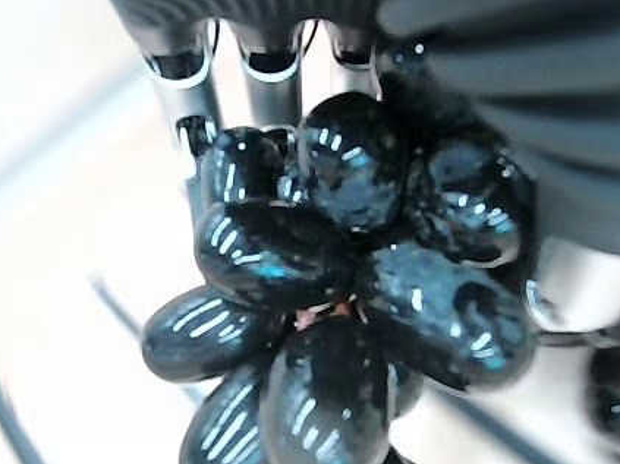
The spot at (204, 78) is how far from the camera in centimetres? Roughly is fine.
Roughly 12 centimetres from the viewpoint.
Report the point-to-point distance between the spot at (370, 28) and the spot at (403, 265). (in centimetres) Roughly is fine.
Approximately 4 centimetres.
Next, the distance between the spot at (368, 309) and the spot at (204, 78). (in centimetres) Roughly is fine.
It comes to 7 centimetres.
